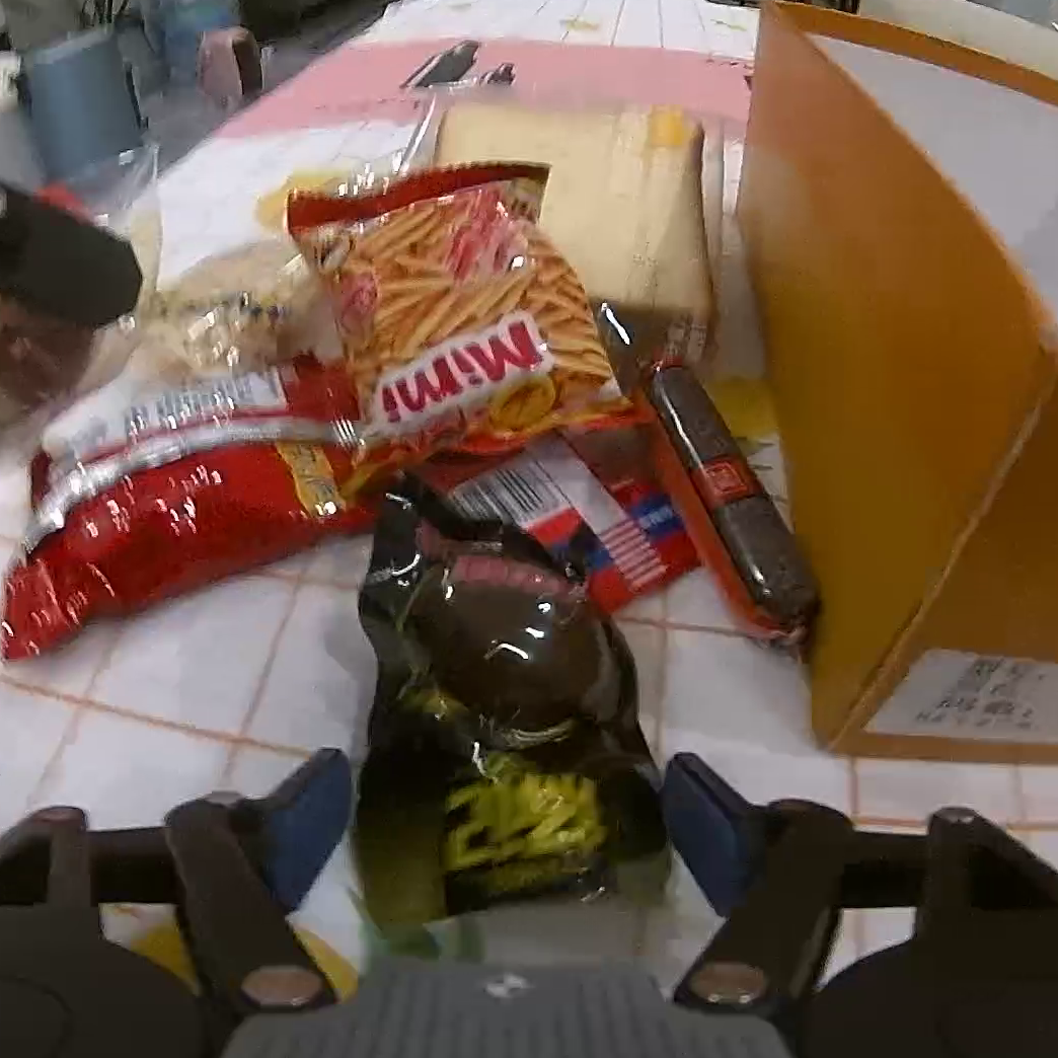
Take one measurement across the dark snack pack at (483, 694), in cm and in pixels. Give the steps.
Actual size ≈ 4.6 cm
Edge pixels: (373, 706), (636, 678)
Apparent size = sqrt((636 - 373)^2 + (706 - 678)^2) = 264 px
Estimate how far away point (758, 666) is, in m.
0.182
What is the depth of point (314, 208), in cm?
20.9
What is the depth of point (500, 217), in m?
0.200
